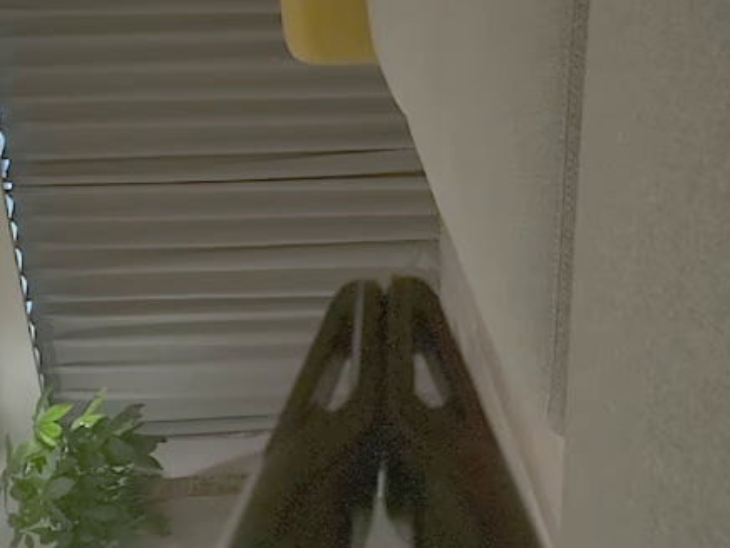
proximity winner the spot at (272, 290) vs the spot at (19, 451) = The spot at (19, 451)
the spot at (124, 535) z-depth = 3.62 meters
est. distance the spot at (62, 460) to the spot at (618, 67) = 3.55 meters
